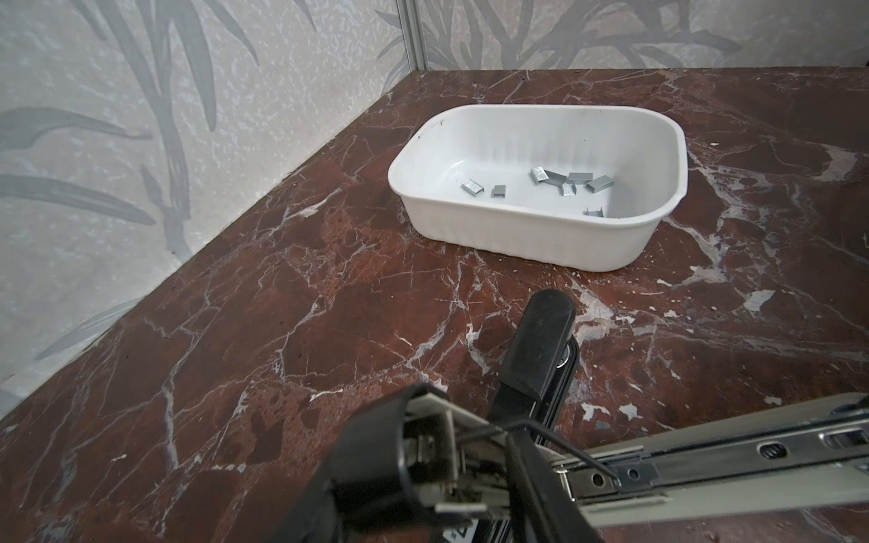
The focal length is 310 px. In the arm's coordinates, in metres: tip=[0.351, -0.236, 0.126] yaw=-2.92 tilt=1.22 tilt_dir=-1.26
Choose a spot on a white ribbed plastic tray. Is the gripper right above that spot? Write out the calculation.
White ribbed plastic tray: at (517, 235)
Going straight down, the gripper lands at: (430, 446)
Gap right in the picture: about 0.057 m
Gap up in the picture: about 0.166 m
Picture right, in the arm's axes = (cos(yaw), sin(yaw)) = (cos(-2.92), sin(-2.92)) = (-0.976, -0.220)
Picture up, in the arm's axes = (-sin(yaw), cos(yaw)) = (0.220, -0.976)
Move = gap right * picture right + gap up * picture up = 0.057 * (-0.976, -0.220) + 0.166 * (0.220, -0.976) = (-0.019, -0.175) m
Goal = tip + move = (0.351, -0.236) + (-0.019, -0.175) = (0.332, -0.411) m
Length of the move = sqrt((-0.019)^2 + (-0.175)^2) = 0.176 m
Lined up (within 0.02 m)? 0.176 >= 0.02, so no
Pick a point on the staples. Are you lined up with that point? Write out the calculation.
Staples: at (580, 177)
Going straight down, the gripper lands at: (430, 446)
Gap right in the picture: about 0.142 m
Gap up in the picture: about 0.264 m
Picture right, in the arm's axes = (cos(yaw), sin(yaw)) = (cos(-2.92), sin(-2.92)) = (-0.976, -0.220)
Picture up, in the arm's axes = (-sin(yaw), cos(yaw)) = (0.220, -0.976)
Move = gap right * picture right + gap up * picture up = 0.142 * (-0.976, -0.220) + 0.264 * (0.220, -0.976) = (-0.081, -0.289) m
Goal = tip + move = (0.351, -0.236) + (-0.081, -0.289) = (0.270, -0.525) m
Length of the move = sqrt((-0.081)^2 + (-0.289)^2) = 0.300 m
Lined up (within 0.02 m)? 0.300 >= 0.02, so no
